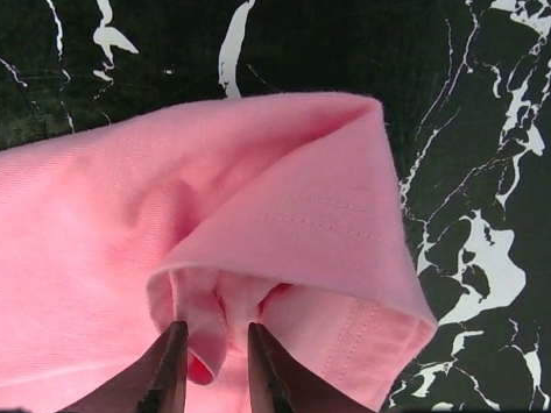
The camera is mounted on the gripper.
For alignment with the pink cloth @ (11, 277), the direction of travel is left.
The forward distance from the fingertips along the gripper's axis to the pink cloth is 0.022 m.
